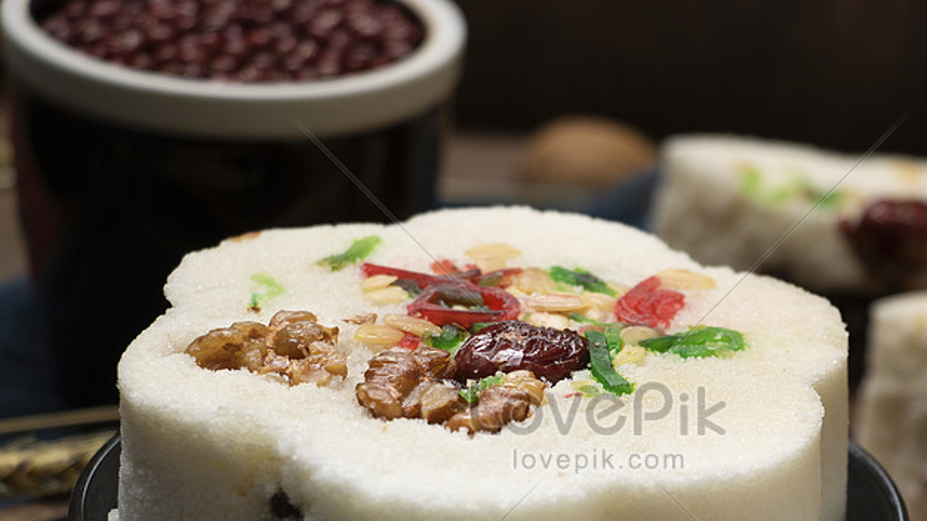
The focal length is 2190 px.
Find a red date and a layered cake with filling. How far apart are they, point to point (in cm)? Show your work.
Red date: at (521, 353), depth ≈ 41.9 cm
Layered cake with filling: at (484, 456), depth ≈ 39.4 cm
Gap in the image plane ≈ 2.0 cm
Depth gap = 41.9 - 39.4 = 2.5 cm
Distance = sqrt(gap in the image plane^2 + depth gap^2) = sqrt(2.0^2 + 2.5^2) = 3.2 cm
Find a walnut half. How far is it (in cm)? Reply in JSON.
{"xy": [274, 348], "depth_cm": 42.2}
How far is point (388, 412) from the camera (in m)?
0.404
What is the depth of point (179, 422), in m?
0.397
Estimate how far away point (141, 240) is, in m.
0.618
